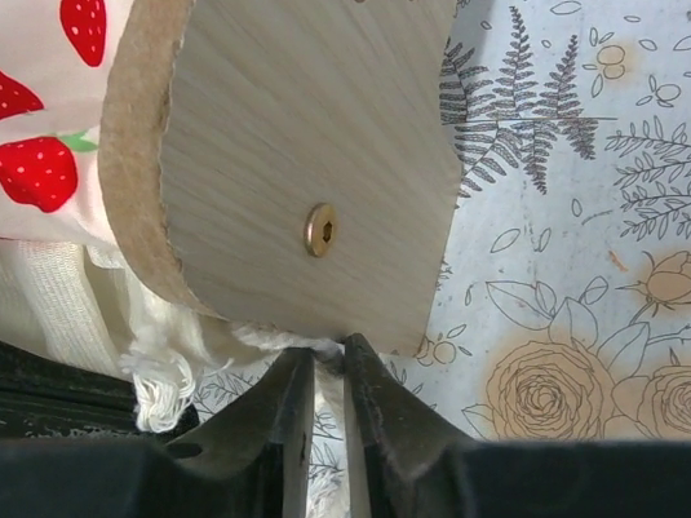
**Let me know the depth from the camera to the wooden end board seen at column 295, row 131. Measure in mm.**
107 millimetres

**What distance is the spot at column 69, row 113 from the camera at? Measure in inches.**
4.4 inches

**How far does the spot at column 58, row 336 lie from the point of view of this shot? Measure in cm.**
12.0 centimetres

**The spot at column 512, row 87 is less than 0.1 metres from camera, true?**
no

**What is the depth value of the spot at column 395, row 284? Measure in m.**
0.171 metres

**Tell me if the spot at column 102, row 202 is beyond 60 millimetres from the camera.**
yes

